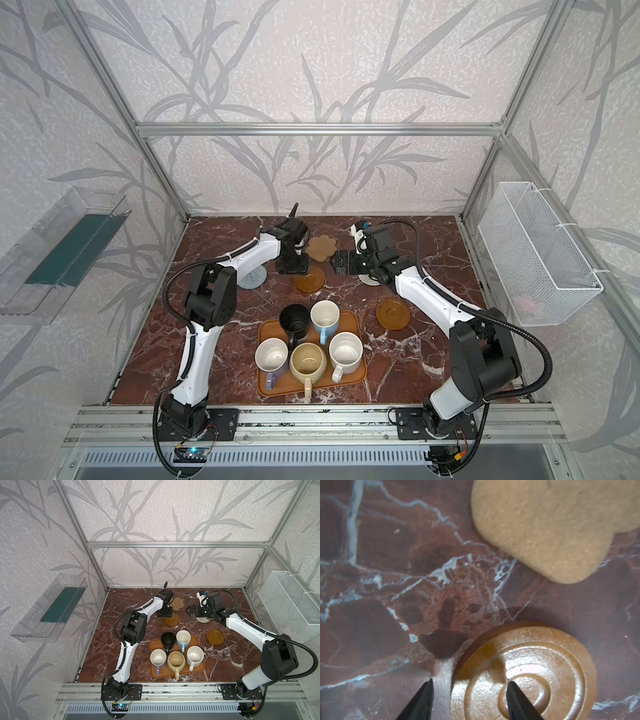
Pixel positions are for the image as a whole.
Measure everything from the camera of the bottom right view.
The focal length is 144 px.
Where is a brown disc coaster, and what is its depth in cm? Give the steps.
Location: (543, 668)
Endpoints: (452, 679), (596, 679)
Size in the image = 596 − 452 = 144 px
True size ≈ 10.6 cm
Distance = focal length × true size ÷ size in the image = 144 × 10.6 ÷ 144 = 10.6 cm
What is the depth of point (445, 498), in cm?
8.2
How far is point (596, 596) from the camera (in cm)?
10.3
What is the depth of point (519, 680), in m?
0.105
